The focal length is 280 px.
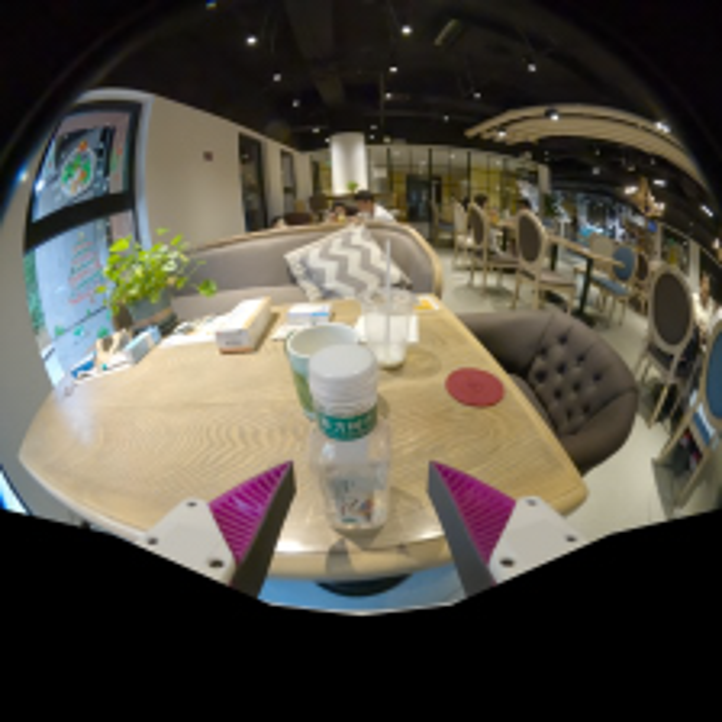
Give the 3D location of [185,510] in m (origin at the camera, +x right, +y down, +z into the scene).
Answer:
(-0.071, 0.060, 0.083)

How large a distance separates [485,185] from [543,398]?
651.7 centimetres

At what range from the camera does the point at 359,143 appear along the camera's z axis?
400.8cm

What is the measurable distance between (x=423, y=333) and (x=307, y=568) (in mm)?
446

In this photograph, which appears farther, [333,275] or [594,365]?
[333,275]

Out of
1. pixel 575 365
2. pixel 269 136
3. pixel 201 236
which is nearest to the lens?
pixel 575 365

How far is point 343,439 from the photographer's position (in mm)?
172

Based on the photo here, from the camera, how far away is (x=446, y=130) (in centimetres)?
419.9

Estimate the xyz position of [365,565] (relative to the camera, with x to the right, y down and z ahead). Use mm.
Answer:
(4, 173, 190)

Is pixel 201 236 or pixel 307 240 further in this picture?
pixel 201 236

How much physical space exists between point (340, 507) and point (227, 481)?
147 millimetres

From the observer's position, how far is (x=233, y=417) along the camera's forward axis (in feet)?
1.154

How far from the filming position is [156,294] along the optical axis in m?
0.559

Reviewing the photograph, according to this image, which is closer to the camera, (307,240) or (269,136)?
(307,240)

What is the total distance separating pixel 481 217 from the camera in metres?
2.336

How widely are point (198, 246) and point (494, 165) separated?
259.55 inches

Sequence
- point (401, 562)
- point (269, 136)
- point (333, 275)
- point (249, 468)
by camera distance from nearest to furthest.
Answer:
point (401, 562), point (249, 468), point (333, 275), point (269, 136)

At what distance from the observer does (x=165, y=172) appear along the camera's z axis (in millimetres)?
1425

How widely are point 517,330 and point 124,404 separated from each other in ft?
3.379

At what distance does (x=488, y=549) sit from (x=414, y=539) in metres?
0.166

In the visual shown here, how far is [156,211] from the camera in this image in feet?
4.768

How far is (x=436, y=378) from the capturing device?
0.408m

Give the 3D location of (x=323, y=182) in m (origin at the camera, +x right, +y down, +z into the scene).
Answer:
(-0.846, -4.007, 5.397)
